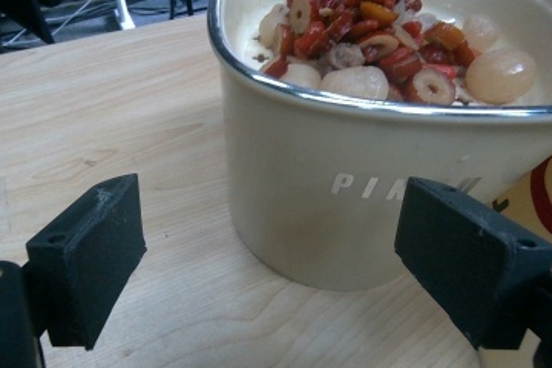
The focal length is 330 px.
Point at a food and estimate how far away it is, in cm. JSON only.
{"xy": [345, 37], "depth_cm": 12.3}
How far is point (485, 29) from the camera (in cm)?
15.1
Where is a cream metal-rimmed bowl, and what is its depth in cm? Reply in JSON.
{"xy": [328, 149], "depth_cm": 10.6}
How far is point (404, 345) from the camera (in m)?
0.172
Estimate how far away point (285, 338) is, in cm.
17.4
